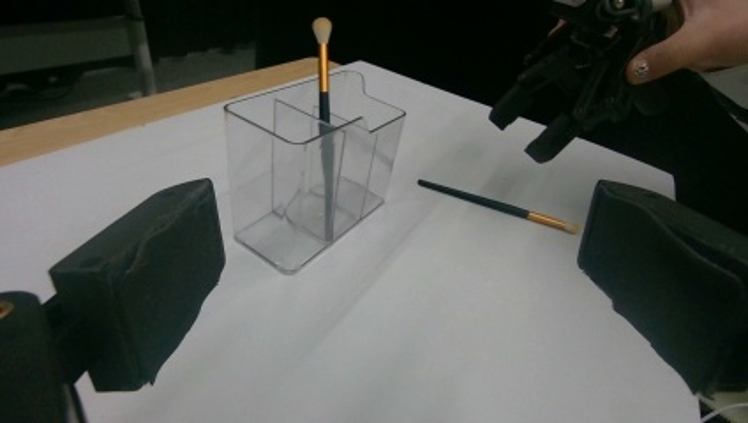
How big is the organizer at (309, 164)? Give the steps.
True span: about 12.3 cm
Edge pixels: (312, 80), (324, 247)
Apparent span = sqrt((324 - 312)^2 + (247 - 80)^2) = 167 px
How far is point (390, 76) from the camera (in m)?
0.645
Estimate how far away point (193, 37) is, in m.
2.218
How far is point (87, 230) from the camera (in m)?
0.261
